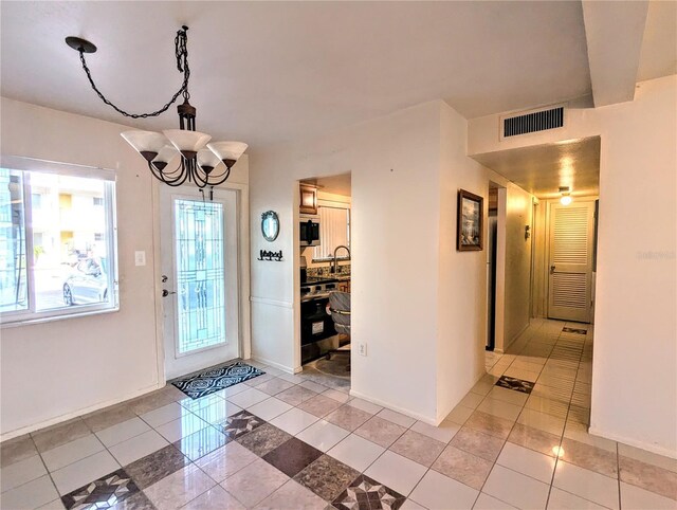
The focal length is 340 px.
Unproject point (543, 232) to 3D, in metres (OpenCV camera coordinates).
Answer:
(3.65, -0.41, 6.09)

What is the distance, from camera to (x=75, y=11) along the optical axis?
5.06ft

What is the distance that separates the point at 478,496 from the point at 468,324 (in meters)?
1.52

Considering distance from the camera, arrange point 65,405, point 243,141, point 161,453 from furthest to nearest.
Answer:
point 243,141 > point 65,405 > point 161,453

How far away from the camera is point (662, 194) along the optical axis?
2191 millimetres

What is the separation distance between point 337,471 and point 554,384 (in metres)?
2.45

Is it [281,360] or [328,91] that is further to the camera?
[281,360]

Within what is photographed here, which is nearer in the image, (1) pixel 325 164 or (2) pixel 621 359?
(2) pixel 621 359

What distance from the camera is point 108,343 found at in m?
2.98

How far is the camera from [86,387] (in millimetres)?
2848

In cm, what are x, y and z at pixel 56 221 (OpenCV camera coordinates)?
(-224, -27, 271)

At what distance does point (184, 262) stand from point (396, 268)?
2.30 metres

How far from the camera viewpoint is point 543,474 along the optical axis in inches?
81.1

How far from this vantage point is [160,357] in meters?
3.33

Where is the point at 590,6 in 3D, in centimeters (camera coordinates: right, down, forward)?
(101, -99, 136)

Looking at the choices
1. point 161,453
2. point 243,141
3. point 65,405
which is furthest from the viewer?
point 243,141

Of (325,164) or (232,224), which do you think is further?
(232,224)

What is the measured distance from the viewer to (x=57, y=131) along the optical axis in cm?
268

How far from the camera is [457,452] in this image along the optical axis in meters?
2.29

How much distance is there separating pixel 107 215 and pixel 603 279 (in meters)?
3.97

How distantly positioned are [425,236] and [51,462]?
2.97 metres

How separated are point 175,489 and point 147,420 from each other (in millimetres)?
967

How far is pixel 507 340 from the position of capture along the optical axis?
4.52 metres
